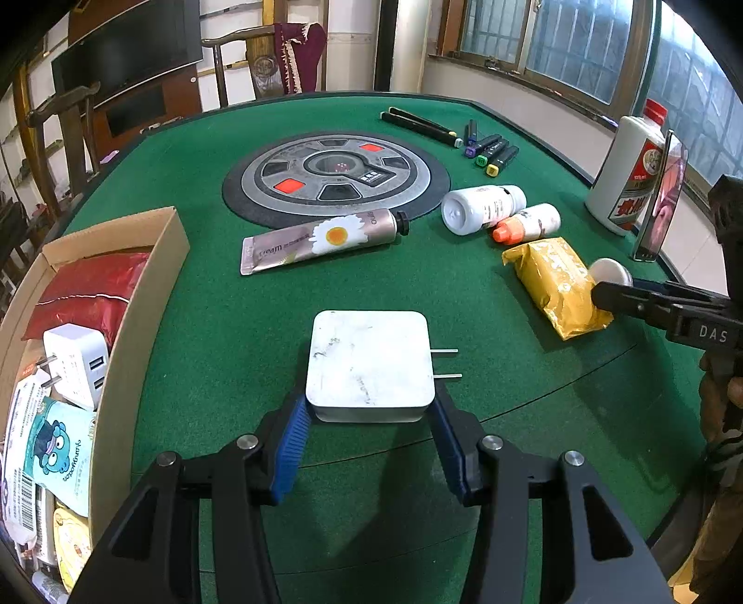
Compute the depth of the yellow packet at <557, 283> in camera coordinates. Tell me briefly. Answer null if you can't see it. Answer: The camera is 15.1cm from the yellow packet at <557, 283>.
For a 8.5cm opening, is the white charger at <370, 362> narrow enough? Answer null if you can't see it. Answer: Yes
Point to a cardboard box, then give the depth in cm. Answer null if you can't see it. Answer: <140, 297>, 11.5cm
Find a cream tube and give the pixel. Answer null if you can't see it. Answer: <321, 239>
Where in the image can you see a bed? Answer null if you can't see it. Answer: null
